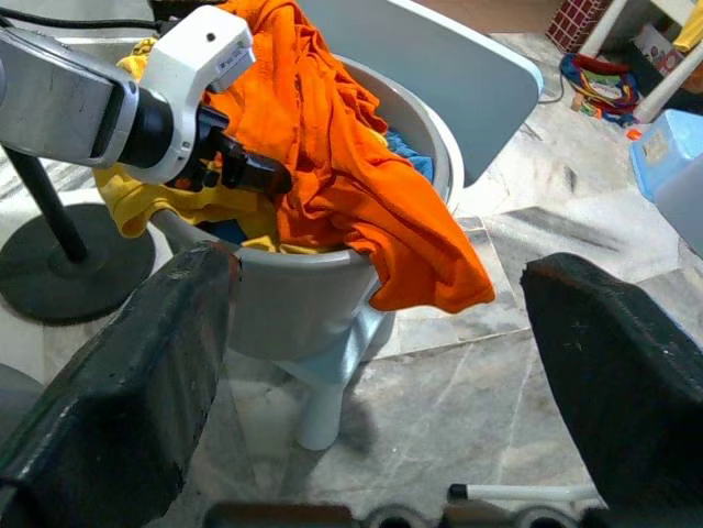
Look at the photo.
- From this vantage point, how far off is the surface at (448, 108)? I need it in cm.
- 57.7cm
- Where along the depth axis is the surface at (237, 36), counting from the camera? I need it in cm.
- 28.2cm
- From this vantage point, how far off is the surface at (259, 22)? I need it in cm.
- 42.5cm
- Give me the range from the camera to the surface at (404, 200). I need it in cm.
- 35.1cm
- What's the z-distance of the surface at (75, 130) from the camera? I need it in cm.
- 23.3cm
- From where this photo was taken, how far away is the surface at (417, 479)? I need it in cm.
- 85.4cm
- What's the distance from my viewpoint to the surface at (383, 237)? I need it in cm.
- 35.9cm
